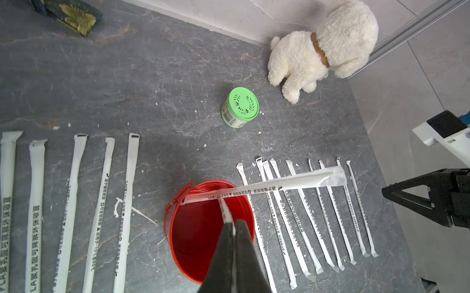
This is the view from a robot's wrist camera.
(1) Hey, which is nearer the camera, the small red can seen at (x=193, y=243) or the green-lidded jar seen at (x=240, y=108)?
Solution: the small red can
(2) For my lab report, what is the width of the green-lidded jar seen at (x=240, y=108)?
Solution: 0.066 meters
